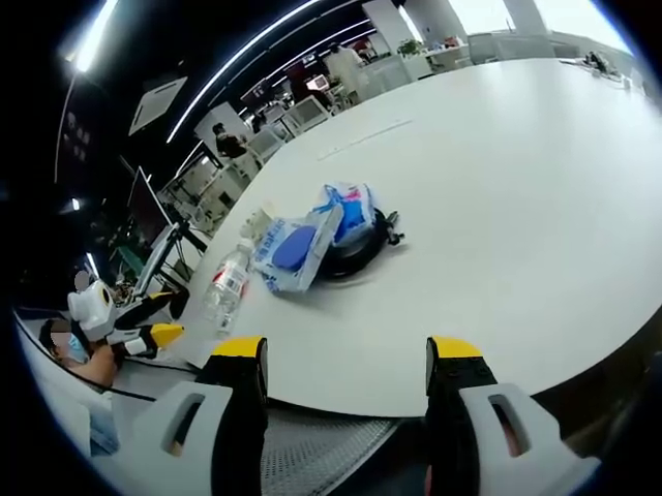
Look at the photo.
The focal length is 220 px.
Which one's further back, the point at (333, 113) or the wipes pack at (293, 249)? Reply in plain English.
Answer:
For the point at (333, 113) versus the wipes pack at (293, 249), the deeper object is the point at (333, 113).
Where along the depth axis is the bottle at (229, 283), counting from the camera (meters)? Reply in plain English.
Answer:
The z-distance from the camera to the bottle at (229, 283) is 0.325 m.
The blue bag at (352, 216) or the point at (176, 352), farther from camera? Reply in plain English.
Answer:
Comparing the point at (176, 352) and the blue bag at (352, 216), the more distant object is the point at (176, 352).
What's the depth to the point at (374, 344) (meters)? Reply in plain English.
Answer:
The camera sees the point at (374, 344) at a depth of 0.180 m.
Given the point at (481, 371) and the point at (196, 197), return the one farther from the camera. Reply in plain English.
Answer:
For the point at (481, 371) versus the point at (196, 197), the deeper object is the point at (196, 197).
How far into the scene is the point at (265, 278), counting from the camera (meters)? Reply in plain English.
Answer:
The camera is separated from the point at (265, 278) by 0.334 m.
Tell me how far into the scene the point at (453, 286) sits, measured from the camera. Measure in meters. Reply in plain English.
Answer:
The depth of the point at (453, 286) is 0.176 m.
